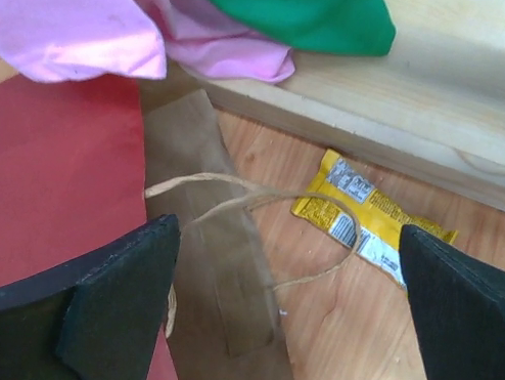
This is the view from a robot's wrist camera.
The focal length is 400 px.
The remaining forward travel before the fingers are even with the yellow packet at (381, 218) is 9.7cm.
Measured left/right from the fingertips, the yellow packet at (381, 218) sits 7.1cm to the right.
